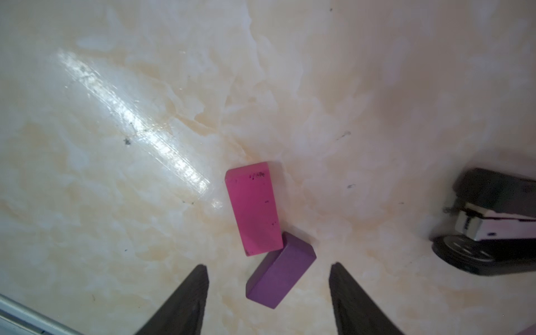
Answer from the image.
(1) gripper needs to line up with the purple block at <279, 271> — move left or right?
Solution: right
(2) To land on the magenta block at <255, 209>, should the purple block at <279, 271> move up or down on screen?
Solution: up
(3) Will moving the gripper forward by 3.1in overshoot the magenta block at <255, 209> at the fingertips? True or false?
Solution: true
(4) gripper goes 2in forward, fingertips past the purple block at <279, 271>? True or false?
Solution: true
